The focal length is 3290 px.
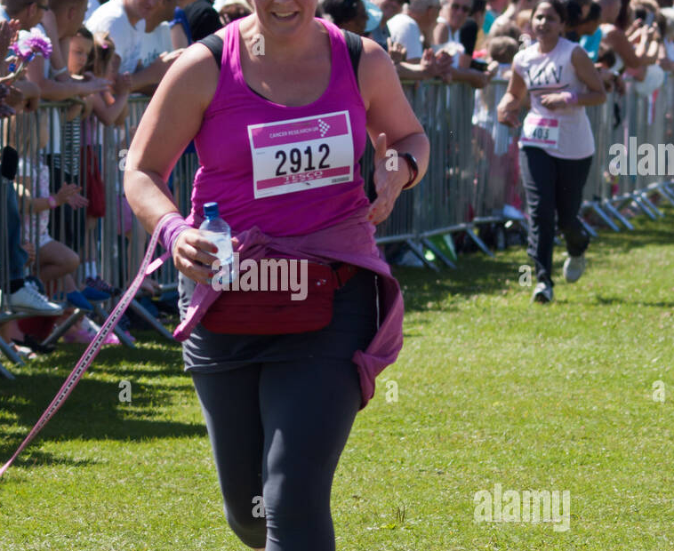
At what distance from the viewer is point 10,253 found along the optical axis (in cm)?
1942

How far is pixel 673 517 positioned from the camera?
13002mm

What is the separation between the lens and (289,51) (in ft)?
28.4

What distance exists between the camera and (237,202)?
863 cm

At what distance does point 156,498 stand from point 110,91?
305 inches

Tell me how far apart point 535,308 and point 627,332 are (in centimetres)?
210

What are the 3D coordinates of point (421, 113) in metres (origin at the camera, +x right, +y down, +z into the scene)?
(0.72, -1.40, 28.39)

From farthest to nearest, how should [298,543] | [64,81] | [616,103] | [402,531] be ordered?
[616,103], [64,81], [402,531], [298,543]

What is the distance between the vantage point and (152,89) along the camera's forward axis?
22.5 metres

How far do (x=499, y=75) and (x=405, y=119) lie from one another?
2327cm

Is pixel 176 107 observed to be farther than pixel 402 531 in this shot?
No

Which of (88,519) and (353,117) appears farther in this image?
(88,519)

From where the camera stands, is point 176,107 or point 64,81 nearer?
point 176,107

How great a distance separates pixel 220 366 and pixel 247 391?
0.10 m

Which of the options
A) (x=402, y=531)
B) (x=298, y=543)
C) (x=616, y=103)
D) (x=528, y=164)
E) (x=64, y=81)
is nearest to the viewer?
(x=298, y=543)

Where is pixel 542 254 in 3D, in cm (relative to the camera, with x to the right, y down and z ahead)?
(157, -16, 2517)

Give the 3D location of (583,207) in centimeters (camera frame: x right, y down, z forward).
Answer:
(268, -74, 3584)

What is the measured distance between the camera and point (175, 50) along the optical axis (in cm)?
2298

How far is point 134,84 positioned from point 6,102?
11.6 ft

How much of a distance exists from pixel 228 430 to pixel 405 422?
8082 millimetres

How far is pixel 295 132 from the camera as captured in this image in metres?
8.50

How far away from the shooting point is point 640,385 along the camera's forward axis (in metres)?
18.8

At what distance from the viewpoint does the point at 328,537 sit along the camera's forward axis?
27.9 feet
